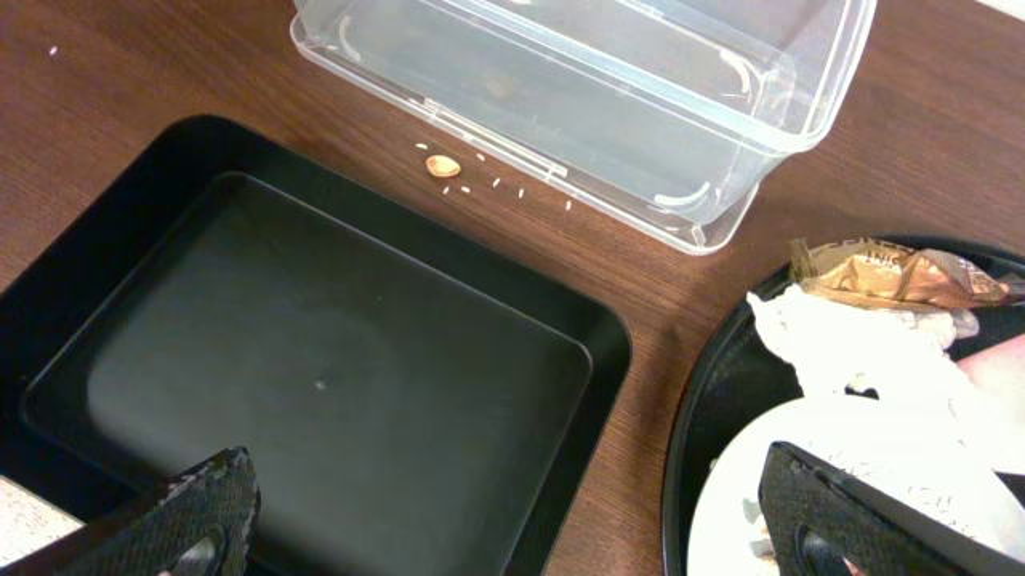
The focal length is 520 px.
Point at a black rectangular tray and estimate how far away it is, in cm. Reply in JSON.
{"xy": [253, 311], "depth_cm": 28.1}
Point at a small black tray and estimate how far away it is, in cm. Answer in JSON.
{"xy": [742, 383], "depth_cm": 29.0}
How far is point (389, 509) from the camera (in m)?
0.251
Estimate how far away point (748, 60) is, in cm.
38.2
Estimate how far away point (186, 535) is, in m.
0.075
